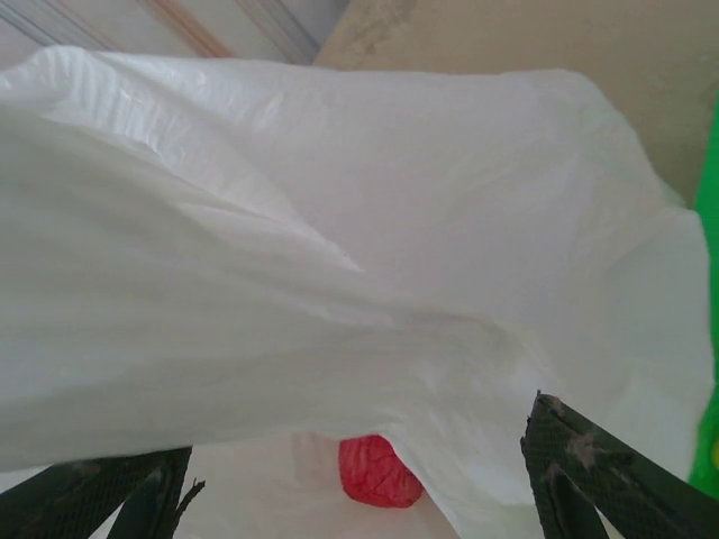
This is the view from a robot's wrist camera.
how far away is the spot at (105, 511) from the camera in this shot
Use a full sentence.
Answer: The distance between the lens and the spot at (105, 511) is 72 mm.
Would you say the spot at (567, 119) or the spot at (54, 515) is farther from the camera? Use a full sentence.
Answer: Between the spot at (567, 119) and the spot at (54, 515), the object deeper in the scene is the spot at (567, 119).
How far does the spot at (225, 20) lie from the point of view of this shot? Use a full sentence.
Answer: The spot at (225, 20) lies at roughly 575 mm from the camera.
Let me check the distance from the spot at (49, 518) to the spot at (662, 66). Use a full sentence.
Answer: Taking depth into account, the spot at (49, 518) and the spot at (662, 66) are 447 mm apart.
